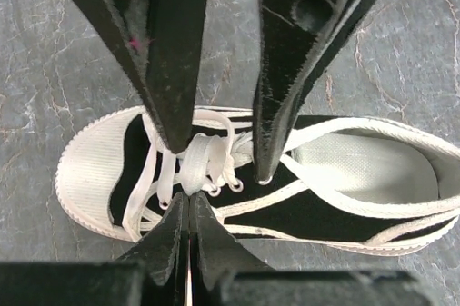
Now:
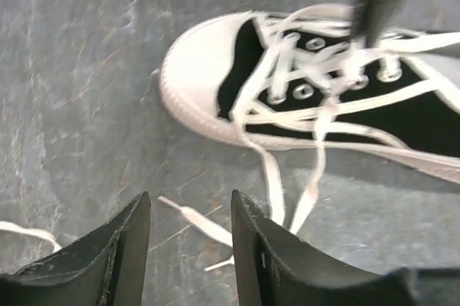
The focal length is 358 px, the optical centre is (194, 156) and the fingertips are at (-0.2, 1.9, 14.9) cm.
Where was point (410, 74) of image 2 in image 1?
[283, 175]
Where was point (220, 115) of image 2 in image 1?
[115, 224]
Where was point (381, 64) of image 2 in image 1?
[255, 167]
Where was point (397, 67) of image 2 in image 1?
[269, 169]
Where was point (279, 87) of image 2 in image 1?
[165, 192]
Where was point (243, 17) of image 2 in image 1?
[132, 113]
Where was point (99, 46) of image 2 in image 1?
out of view
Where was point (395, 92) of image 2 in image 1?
[272, 193]
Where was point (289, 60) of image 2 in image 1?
[172, 162]
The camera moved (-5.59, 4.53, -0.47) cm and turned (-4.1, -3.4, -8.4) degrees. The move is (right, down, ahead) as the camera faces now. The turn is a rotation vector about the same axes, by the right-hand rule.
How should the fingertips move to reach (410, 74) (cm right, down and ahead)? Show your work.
Match in image 1: (283, 175)
Lens distortion: small
With the camera's turn undone = (283, 175) rotated by (4.1, 3.4, 8.4) degrees = (304, 164)
Parallax in x = 304 - 410 = -106 px
Pixels from centre = 304 - 194 = 110 px
Depth = (focal length * move right - pixels from centre * move ahead) / parallax = (358 * (-5.59) - 110 * (-0.47)) / (-106) = (-2001.22 - (-51.7)) / (-106) = -1949.52 / (-106) = 18.4 cm
Right of the camera = (x - centre x) * depth / focal length = (410 - 194) * 18.4 / 358 = 11.1 cm
Down from the camera = (y - centre y) * depth / focal length = (74 - 156) * 18.4 / 358 = -4.2 cm
From the fingertips = (right, down, depth) - fingertips = (11.1, -4.2, 18.4) - (-0.2, 1.9, 14.9) = (11.3, -6.1, 3.5) cm
Between the fingers? no
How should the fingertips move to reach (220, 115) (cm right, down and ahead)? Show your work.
Match in image 1: (115, 224)
Lens distortion: small
With the camera's turn undone = (115, 224) rotated by (4.1, 3.4, 8.4) degrees = (131, 187)
Parallax in x = 131 - 220 = -89 px
Pixels from centre = 131 - 194 = -63 px
Depth = (focal length * move right - pixels from centre * move ahead) / parallax = (358 * (-5.59) - (-63) * (-0.47)) / (-89) = (-2001.22 - 29.61) / (-89) = -2030.83 / (-89) = 22.8 cm
Right of the camera = (x - centre x) * depth / focal length = (220 - 194) * 22.8 / 358 = 1.7 cm
Down from the camera = (y - centre y) * depth / focal length = (115 - 156) * 22.8 / 358 = -2.6 cm
From the fingertips = (right, down, depth) - fingertips = (1.7, -2.6, 22.8) - (-0.2, 1.9, 14.9) = (1.9, -4.5, 7.9) cm
Between the fingers? no
